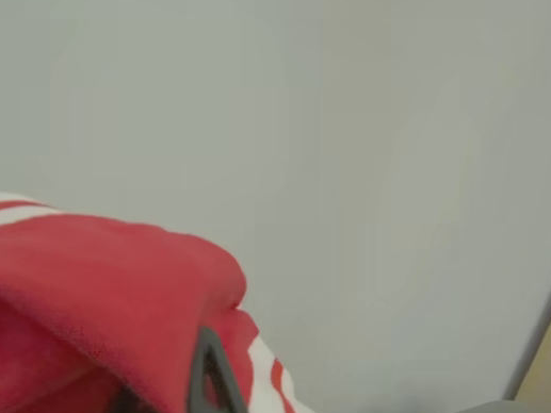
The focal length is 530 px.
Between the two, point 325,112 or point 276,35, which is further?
point 325,112

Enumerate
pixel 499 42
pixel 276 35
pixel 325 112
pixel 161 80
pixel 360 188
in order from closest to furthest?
pixel 161 80, pixel 276 35, pixel 325 112, pixel 360 188, pixel 499 42

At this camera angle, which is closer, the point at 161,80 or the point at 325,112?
the point at 161,80

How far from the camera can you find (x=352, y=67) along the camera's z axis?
0.47 m

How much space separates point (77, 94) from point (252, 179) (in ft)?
0.51

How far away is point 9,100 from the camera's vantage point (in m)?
0.30

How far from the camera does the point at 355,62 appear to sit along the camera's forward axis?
1.559 ft

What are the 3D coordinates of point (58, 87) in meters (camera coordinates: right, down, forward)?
(-0.133, -0.073, 0.320)

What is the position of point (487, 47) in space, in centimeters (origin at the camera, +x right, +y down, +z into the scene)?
(21.1, -15.7, 60.7)

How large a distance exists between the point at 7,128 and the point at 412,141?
0.41m

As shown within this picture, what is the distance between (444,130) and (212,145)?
310mm

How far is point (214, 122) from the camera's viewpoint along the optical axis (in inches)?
15.67

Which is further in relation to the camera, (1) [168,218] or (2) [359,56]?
(2) [359,56]

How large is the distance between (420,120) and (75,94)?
0.36 metres

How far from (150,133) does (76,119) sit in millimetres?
54

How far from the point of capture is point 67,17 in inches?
12.44

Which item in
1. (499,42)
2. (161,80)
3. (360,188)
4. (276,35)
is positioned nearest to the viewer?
(161,80)

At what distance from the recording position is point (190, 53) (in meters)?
0.37

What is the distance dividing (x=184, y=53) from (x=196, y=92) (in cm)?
2.6

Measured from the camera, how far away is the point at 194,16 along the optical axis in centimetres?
36.9

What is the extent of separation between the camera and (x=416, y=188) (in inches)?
24.22

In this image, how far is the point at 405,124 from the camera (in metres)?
0.56

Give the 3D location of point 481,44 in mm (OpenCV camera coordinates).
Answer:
(201, -158, 598)
